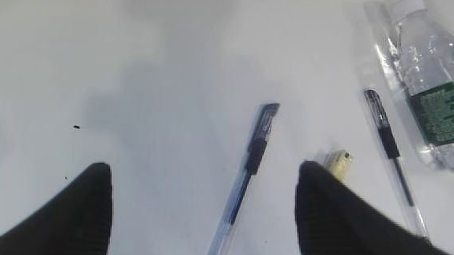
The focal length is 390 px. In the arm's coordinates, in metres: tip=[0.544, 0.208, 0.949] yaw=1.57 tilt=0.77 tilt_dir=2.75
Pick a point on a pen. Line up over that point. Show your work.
Pen: at (221, 243)
Where the gripper would land: (112, 208)
Offset right in the picture ≈ 0.082 m
Offset up in the picture ≈ -0.023 m
Picture right, in the arm's axes = (cos(yaw), sin(yaw)) = (cos(1.57), sin(1.57)) = (0.001, 1.000)
Picture up, in the arm's axes = (-sin(yaw), cos(yaw)) = (-1.000, 0.001)
Move = offset right × picture right + offset up × picture up = 0.082 × (0.001, 1.000) + (-0.023) × (-1.000, 0.001) = (0.023, 0.082) m
New position = tip + move = (0.544, 0.208) + (0.023, 0.082) = (0.567, 0.290) m
Distance to move = √(0.023² + 0.082²) = 0.085 m
Lined up to begin with (within 0.02 m)? 0.085 ≥ 0.02, so no
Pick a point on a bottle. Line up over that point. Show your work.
Bottle: at (424, 66)
Where the gripper would land: (112, 208)
Offset right in the picture ≈ 0.285 m
Offset up in the picture ≈ 0.138 m
Picture right, in the arm's axes = (cos(yaw), sin(yaw)) = (cos(1.57), sin(1.57)) = (0.001, 1.000)
Picture up, in the arm's axes = (-sin(yaw), cos(yaw)) = (-1.000, 0.001)
Move = offset right × picture right + offset up × picture up = 0.285 × (0.001, 1.000) + 0.138 × (-1.000, 0.001) = (-0.138, 0.285) m
New position = tip + move = (0.544, 0.208) + (-0.138, 0.285) = (0.406, 0.493) m
Distance to move = √((-0.138)² + 0.285²) = 0.317 m
Lined up to begin with (within 0.02 m)? 0.317 ≥ 0.02, so no
